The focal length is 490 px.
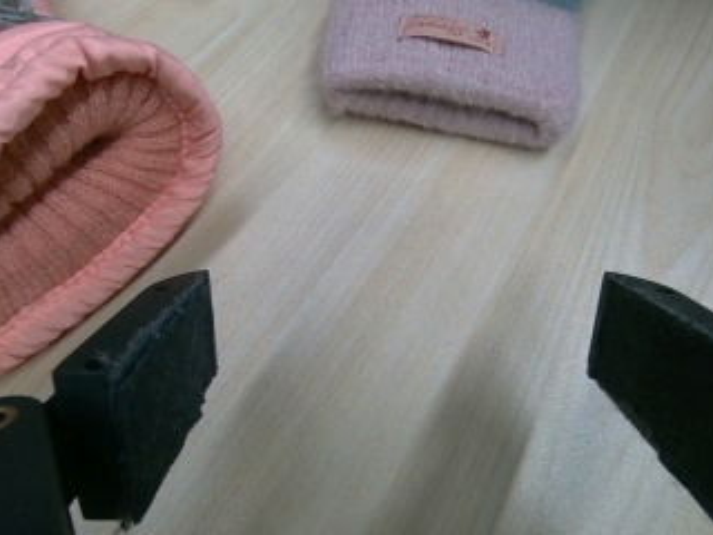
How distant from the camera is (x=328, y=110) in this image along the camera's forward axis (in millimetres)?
156

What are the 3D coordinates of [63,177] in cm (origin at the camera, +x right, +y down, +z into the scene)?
(-6.5, -2.0, 10.8)

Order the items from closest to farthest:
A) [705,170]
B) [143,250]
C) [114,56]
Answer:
[114,56] → [143,250] → [705,170]

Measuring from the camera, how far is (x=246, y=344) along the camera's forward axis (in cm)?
12.3

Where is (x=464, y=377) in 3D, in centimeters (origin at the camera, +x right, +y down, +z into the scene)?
(2.7, 2.8, 12.2)

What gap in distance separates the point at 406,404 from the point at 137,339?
70 millimetres

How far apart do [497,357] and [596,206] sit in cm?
5.9

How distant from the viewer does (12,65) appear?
3.64 inches

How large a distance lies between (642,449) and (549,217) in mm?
66

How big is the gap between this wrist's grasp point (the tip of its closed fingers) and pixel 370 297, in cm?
1.8

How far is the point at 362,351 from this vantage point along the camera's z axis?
12.4 cm

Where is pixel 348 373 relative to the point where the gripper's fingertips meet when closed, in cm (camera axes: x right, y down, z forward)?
(-1.3, 1.9, 0.8)

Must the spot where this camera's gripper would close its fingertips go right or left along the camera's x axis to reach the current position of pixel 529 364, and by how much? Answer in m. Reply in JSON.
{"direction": "right", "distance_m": 0.034}

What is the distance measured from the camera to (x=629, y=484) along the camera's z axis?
0.369 feet

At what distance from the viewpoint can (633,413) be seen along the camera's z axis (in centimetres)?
8.4

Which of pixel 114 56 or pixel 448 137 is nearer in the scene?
pixel 114 56

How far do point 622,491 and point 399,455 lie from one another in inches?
2.08

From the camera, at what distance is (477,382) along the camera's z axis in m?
0.121

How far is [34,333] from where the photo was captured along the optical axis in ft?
0.368

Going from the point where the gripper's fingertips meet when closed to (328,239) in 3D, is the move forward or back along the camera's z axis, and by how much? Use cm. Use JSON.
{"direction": "forward", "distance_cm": 2.3}

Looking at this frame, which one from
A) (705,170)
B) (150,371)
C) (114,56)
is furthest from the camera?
(705,170)

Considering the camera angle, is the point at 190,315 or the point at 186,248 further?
the point at 186,248

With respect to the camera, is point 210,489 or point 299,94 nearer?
point 210,489

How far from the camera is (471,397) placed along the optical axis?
0.392 feet

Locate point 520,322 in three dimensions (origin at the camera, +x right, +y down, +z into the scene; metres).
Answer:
(0.044, 0.015, 0.128)

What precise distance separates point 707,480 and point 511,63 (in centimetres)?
11.7

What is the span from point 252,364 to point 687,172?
145mm
